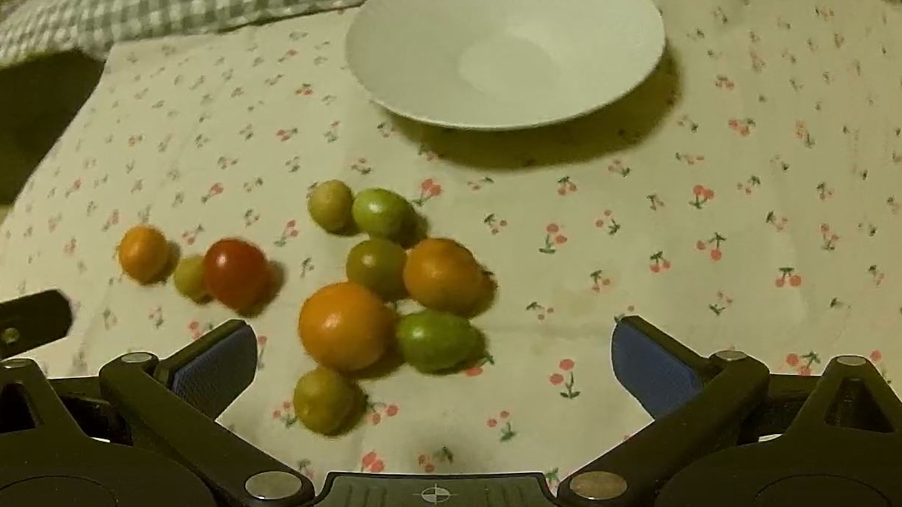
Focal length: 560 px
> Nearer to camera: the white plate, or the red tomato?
The red tomato.
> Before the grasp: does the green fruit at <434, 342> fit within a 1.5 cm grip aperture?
No.
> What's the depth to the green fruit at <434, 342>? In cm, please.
22.9 cm.
